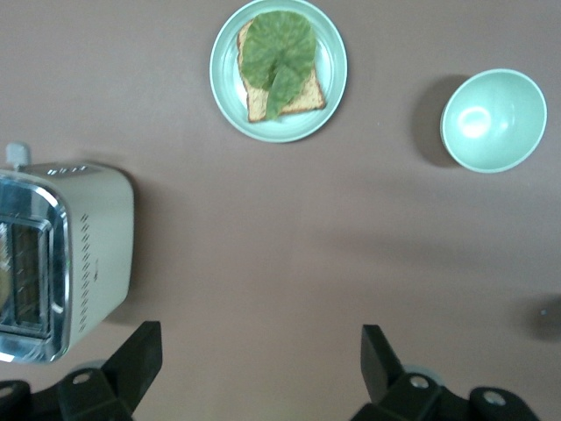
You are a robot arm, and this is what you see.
What move in the plane normal to the approach direction makes the tool tip face the green toast plate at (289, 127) head-on? No need to be exact.
right by 19 mm, up by 163 mm

How far in front of the end effector tip, along its axis, is the green toast plate? No need to be exact.
373 mm

